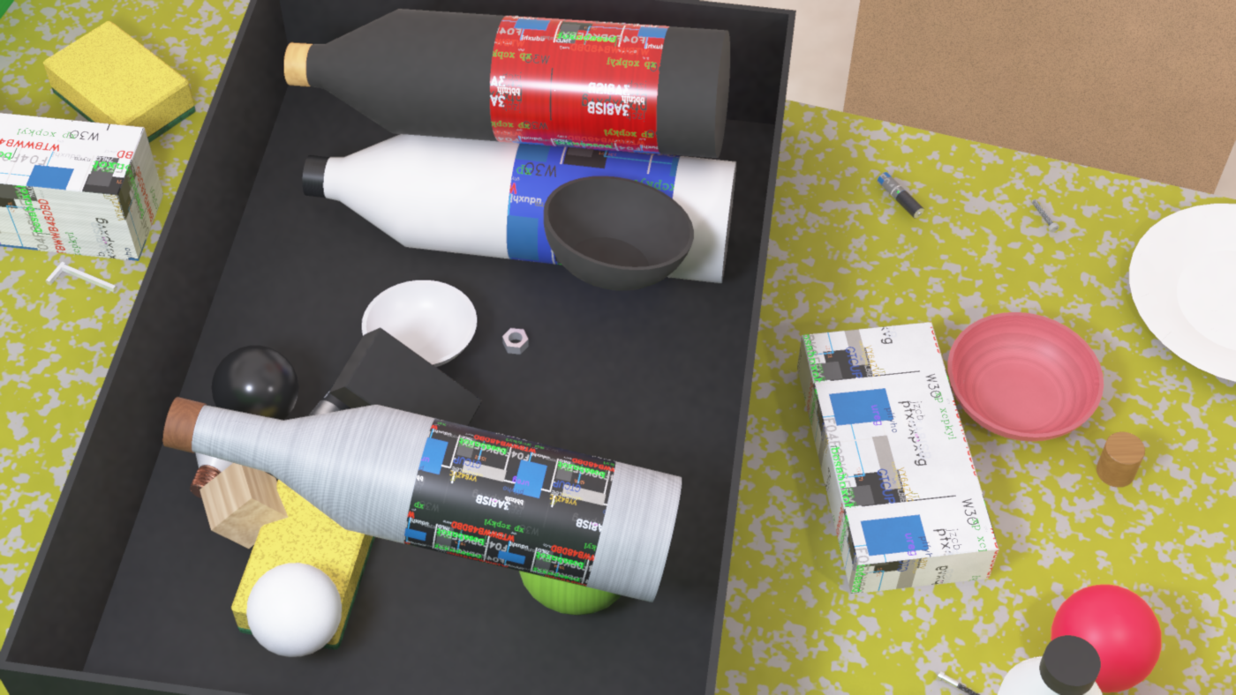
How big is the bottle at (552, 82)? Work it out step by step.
True size ≈ 31.5 cm
Opposite edges: (285, 64), (728, 94)
Apparent size = √((728 − 285)² + (94 − 64)²) = 444 px
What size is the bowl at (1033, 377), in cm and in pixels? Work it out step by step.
True size ≈ 10.5 cm
Opposite edges: (949, 377), (1103, 377)
Apparent size = 1103 − 949 = 154 px
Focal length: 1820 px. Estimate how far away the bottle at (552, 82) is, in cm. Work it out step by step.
Depth = focal length × true size / apparent size = 1820 × 31.5 / 444 = 129.1 cm
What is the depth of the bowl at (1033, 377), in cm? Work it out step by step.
Depth = focal length × true size / apparent size = 1820 × 10.5 / 154 = 124.1 cm
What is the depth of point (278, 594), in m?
1.08
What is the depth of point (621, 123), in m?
1.24
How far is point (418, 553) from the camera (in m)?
1.20
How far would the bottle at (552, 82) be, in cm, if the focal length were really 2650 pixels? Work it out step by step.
Depth = focal length × true size / apparent size = 2650 × 31.5 / 444 = 188.0 cm
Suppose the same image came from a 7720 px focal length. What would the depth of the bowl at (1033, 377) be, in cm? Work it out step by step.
Depth = focal length × true size / apparent size = 7720 × 10.5 / 154 = 526.4 cm
